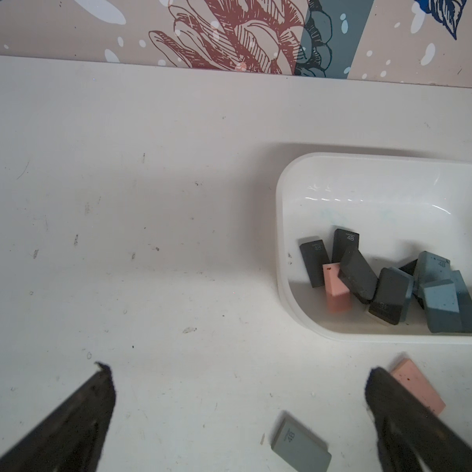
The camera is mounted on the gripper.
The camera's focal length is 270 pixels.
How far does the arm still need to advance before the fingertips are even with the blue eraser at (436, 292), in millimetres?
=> 127 millimetres along the approach axis.
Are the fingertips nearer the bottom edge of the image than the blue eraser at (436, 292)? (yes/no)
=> Yes.
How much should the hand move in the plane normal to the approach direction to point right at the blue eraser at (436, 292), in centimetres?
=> The sideways and vertical offset from the gripper's axis to the blue eraser at (436, 292) is 18.0 centimetres to the right and 6.6 centimetres down.
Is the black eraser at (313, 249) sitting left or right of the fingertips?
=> The black eraser at (313, 249)? right.
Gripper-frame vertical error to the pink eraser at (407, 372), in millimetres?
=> The gripper's vertical error to the pink eraser at (407, 372), expressed in its own frame, is 134 millimetres down.
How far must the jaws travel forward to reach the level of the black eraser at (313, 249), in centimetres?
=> It's 17.9 centimetres.
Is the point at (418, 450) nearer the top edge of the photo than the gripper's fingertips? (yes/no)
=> No.
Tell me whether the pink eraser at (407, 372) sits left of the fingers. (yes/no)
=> No
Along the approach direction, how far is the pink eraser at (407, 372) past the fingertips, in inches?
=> About 4.0 inches.
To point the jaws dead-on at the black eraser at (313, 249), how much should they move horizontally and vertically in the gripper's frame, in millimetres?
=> The gripper should go 81 millimetres to the right and 56 millimetres down.
